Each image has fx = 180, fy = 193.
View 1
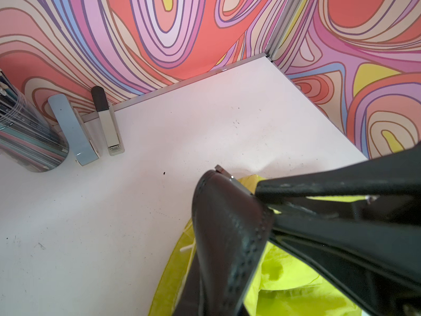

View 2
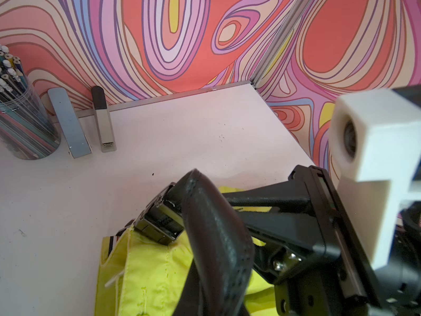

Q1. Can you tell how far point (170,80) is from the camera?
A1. Point (170,80) appears at a camera distance of 57.1 centimeters.

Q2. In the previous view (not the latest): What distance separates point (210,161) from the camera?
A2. Point (210,161) has a depth from the camera of 46.0 centimeters.

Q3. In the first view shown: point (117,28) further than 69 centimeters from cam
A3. no

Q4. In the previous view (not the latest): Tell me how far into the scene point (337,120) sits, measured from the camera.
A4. The camera is separated from point (337,120) by 65.2 centimeters.

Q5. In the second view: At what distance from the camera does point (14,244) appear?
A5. Measured from the camera, point (14,244) is 29.6 centimeters away.

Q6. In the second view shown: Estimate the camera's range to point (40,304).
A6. Point (40,304) has a depth from the camera of 27.6 centimeters.

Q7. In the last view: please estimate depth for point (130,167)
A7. Relative to the camera, point (130,167) sits at a depth of 43.3 centimeters.

